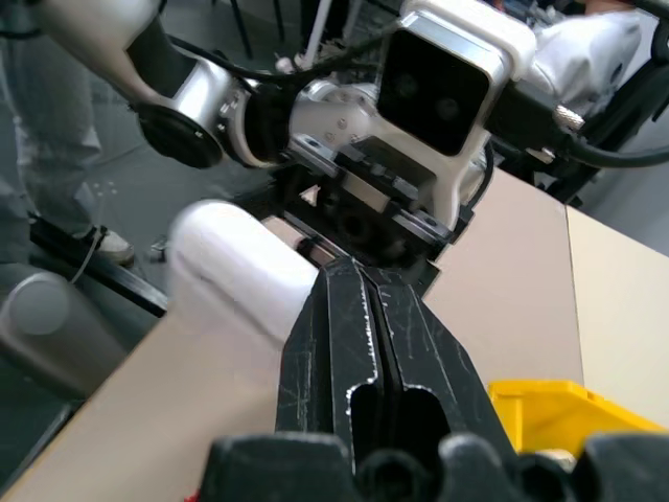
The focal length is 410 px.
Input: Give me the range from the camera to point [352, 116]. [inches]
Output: 9.8
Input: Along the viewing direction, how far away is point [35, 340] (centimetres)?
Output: 42.6
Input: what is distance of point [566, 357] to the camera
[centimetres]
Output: 43.6
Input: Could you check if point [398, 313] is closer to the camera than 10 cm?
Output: Yes.
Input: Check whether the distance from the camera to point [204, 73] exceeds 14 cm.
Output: Yes.
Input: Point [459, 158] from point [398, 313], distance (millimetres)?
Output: 109
